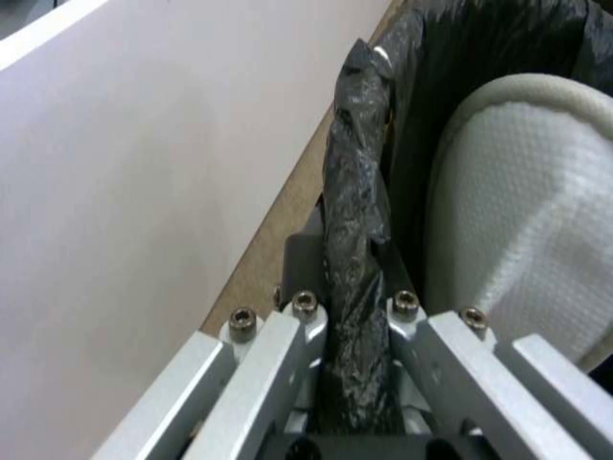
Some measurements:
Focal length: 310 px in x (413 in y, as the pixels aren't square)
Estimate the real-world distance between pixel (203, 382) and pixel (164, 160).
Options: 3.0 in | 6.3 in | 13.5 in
13.5 in
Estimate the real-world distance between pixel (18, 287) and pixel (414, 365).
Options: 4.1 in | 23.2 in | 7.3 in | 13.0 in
13.0 in
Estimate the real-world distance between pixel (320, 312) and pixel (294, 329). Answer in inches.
0.7 in
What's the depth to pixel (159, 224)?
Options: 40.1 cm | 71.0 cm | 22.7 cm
40.1 cm
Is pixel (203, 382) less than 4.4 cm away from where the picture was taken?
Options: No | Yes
No
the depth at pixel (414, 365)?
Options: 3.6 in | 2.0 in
3.6 in
